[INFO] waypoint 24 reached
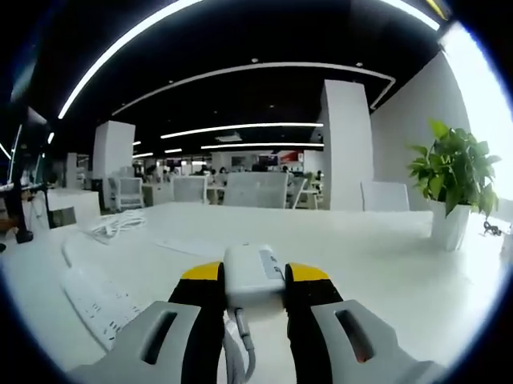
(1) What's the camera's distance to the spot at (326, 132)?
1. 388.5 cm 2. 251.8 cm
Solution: 2
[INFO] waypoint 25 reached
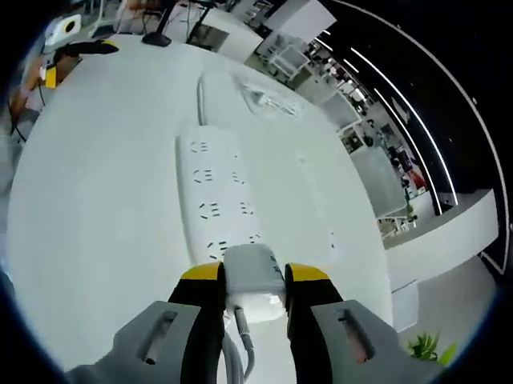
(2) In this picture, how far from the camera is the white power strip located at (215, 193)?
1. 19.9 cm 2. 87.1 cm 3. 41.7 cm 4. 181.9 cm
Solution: 1
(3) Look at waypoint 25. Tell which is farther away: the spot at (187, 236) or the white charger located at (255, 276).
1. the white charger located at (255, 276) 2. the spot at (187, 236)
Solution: 2
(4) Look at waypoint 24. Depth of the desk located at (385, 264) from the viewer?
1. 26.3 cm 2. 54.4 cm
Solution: 1
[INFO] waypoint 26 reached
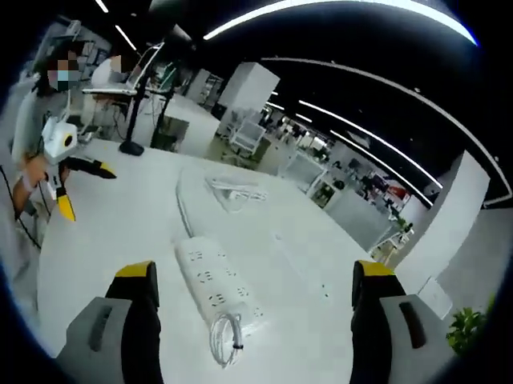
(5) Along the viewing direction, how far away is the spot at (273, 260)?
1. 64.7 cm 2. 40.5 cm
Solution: 2
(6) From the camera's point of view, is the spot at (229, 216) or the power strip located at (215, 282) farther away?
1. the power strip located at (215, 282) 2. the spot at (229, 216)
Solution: 2
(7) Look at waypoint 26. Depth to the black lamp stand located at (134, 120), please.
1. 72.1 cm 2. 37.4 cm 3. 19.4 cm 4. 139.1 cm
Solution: 1
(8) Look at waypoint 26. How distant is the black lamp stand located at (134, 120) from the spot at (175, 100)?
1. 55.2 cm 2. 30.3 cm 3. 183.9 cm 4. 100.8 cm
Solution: 3
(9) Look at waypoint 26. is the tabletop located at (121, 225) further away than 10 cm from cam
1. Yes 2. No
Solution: 1
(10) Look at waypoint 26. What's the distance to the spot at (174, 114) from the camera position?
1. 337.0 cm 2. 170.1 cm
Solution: 2
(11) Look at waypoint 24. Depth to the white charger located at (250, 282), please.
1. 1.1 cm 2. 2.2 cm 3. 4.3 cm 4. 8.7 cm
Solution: 4
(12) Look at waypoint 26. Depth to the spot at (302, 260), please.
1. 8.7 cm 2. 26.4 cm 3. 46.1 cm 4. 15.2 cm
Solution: 3
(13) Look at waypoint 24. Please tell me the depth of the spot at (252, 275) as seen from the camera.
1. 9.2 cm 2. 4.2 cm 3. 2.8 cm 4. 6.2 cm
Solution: 1
